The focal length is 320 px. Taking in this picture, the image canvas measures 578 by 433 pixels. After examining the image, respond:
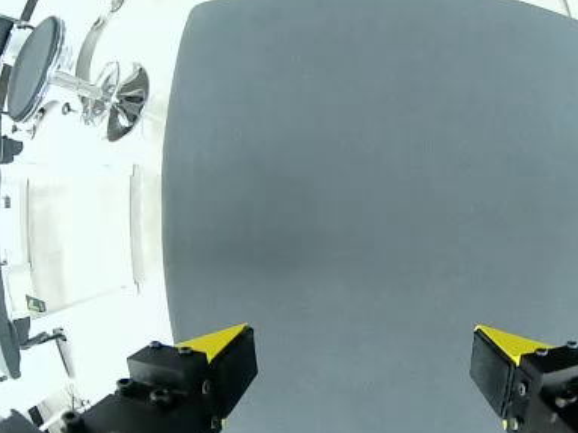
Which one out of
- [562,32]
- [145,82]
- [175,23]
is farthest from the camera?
[145,82]

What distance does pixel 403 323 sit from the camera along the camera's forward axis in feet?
0.991

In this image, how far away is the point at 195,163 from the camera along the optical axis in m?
0.348

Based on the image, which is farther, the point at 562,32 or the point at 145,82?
the point at 145,82

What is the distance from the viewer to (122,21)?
50.31 inches

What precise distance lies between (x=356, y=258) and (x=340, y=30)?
247 mm

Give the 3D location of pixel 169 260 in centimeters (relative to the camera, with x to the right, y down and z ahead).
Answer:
(-14.4, 5.0, 36.0)

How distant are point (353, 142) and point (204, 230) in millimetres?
185

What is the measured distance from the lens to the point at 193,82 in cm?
34.7

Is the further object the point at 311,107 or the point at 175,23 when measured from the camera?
the point at 175,23

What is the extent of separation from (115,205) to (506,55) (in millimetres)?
1486

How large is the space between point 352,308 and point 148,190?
1.202 metres

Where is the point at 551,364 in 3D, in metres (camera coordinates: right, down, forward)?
(0.064, 0.039, 0.054)

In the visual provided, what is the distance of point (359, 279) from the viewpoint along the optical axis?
31.1 cm

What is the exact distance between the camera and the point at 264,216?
0.331 meters

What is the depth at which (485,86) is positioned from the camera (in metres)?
0.273

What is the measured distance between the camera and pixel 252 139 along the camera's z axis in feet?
1.087

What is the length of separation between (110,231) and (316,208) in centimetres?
133.1

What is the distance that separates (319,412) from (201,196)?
0.282 m

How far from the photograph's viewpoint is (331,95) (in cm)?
31.1

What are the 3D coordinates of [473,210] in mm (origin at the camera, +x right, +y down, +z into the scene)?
(183, -7, 282)

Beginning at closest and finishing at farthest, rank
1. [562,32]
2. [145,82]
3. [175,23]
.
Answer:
[562,32] < [175,23] < [145,82]

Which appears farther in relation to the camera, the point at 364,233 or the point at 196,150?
the point at 196,150
